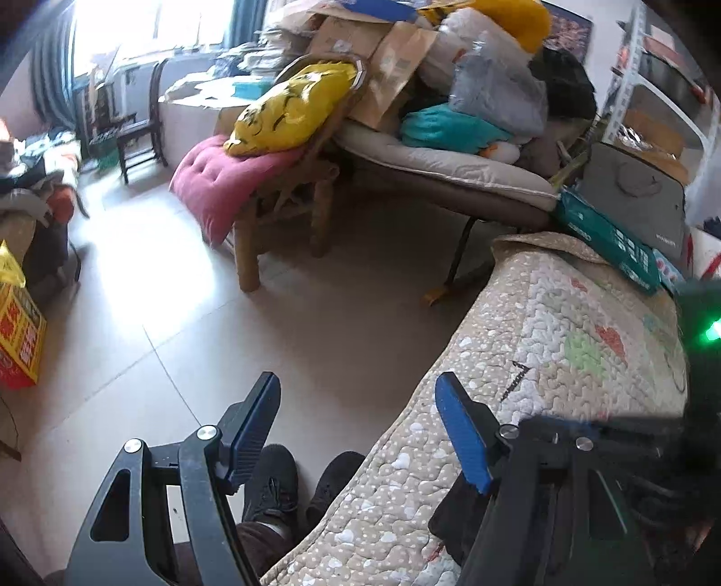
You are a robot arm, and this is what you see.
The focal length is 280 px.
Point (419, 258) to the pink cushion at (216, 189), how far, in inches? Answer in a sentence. The distance of point (419, 258) from the pink cushion at (216, 189) is about 27.7 in.
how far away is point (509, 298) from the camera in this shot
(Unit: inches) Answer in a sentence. The camera sees point (509, 298) at a depth of 14.7 in.
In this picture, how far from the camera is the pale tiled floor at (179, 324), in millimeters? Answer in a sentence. The distance between the lens and the pale tiled floor at (179, 324) is 605 mm.
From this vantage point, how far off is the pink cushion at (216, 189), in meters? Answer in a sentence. The z-distance from the camera to the pink cushion at (216, 189) is 0.485 m.
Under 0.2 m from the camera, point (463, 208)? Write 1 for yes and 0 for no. 0
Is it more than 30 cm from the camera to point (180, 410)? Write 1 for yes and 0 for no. 1
